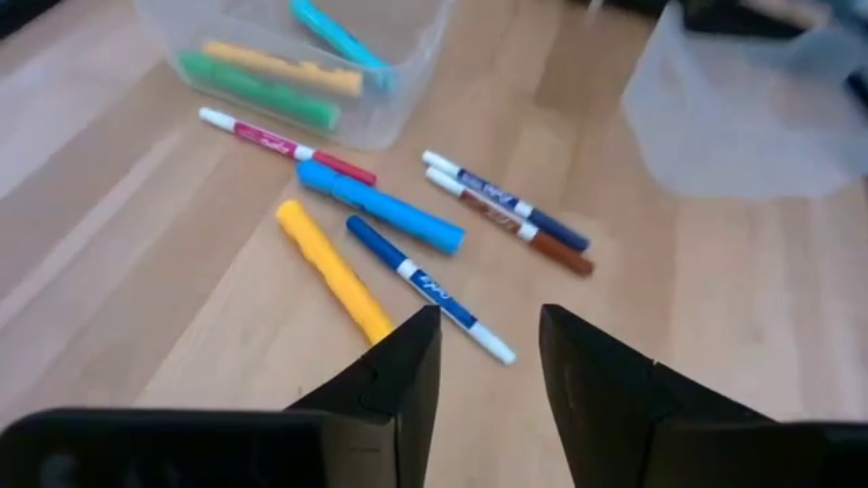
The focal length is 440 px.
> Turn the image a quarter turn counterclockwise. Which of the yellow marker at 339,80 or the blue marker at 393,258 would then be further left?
The yellow marker
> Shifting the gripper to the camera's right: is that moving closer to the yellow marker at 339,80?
No
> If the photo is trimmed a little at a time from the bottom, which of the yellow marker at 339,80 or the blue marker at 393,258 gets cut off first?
The blue marker
